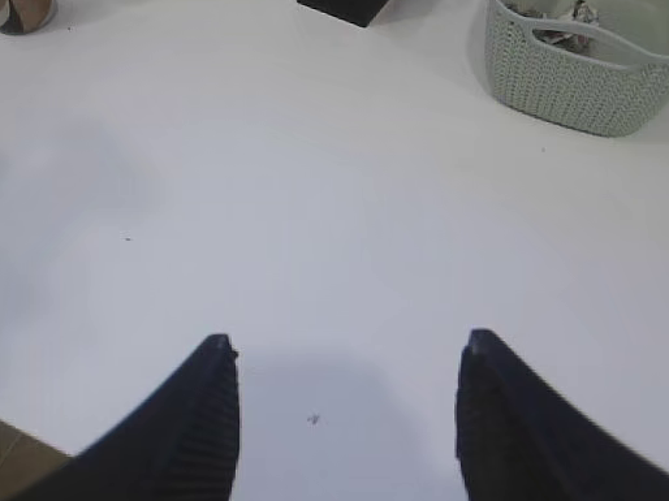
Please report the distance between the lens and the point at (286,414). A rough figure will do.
368 mm

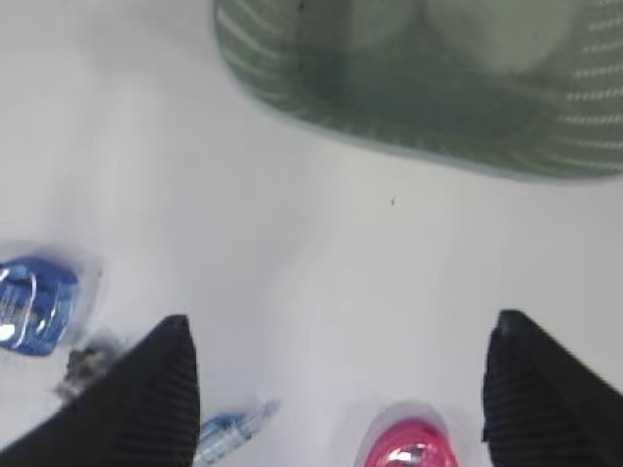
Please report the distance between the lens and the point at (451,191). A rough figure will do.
281 mm

